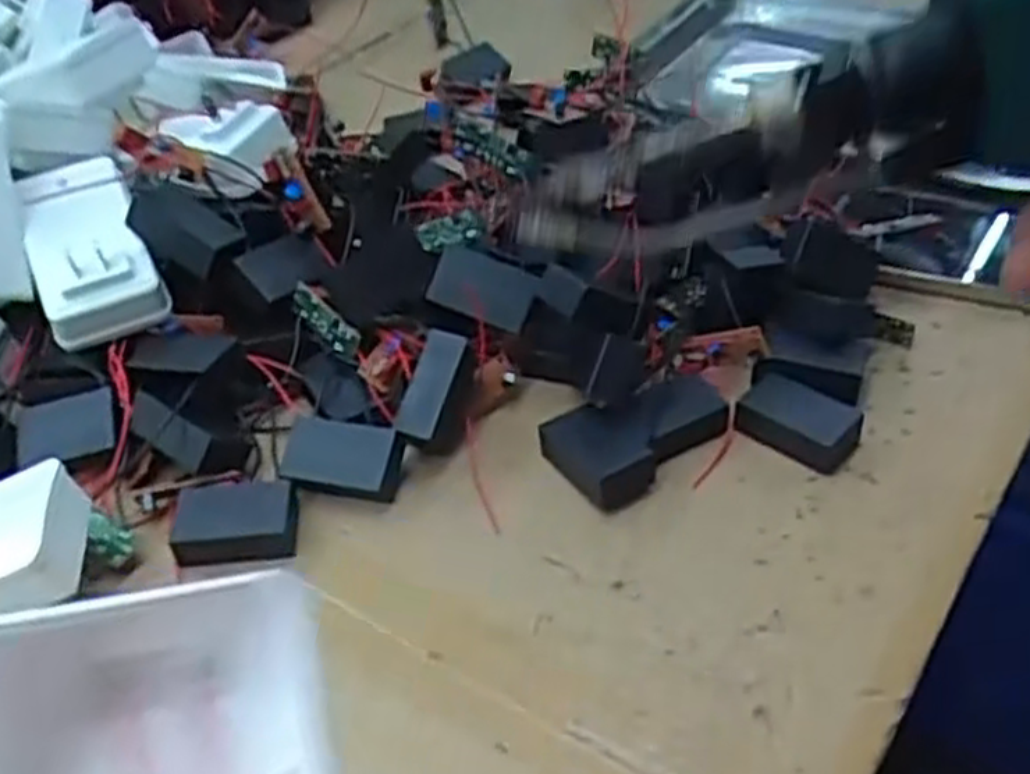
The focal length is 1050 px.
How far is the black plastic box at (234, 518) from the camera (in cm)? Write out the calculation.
Endpoints: (171, 528), (297, 517)
Physical size ≈ 5.3 cm
Size in the image = √((297 − 171)² + (528 − 517)²) = 126 px
Distance from the camera = focal length × physical size / size in the image = 1050 × 5.3 / 126 = 44.2 cm
